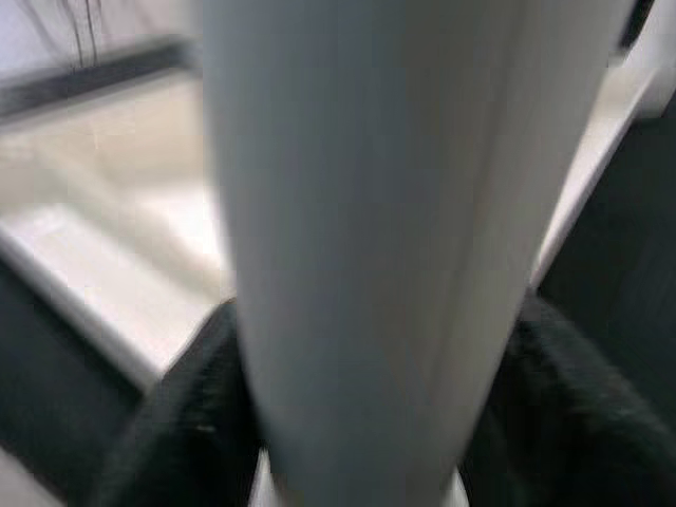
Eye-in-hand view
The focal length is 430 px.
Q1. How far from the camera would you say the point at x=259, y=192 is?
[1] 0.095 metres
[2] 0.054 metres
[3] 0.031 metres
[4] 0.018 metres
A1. 2

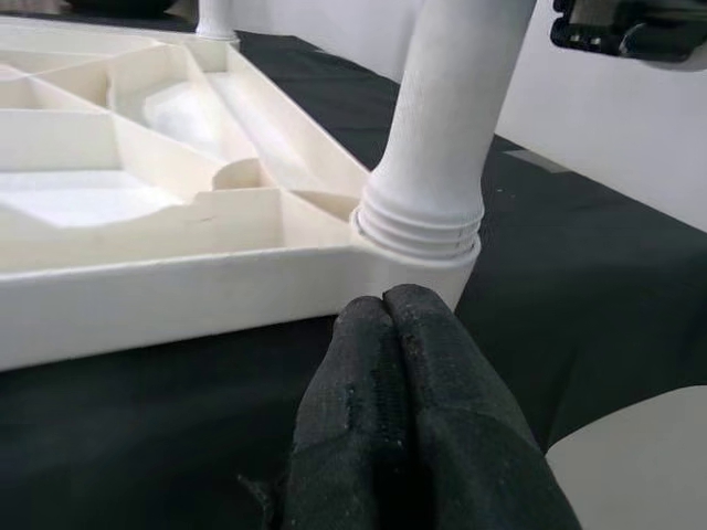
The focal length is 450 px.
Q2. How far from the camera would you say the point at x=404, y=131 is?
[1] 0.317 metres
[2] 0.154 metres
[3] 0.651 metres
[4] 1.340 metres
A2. 2

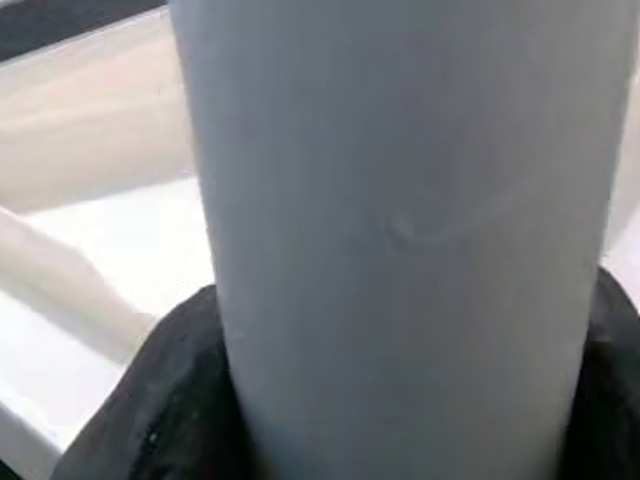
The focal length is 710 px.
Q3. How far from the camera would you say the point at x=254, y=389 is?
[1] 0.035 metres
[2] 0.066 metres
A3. 2

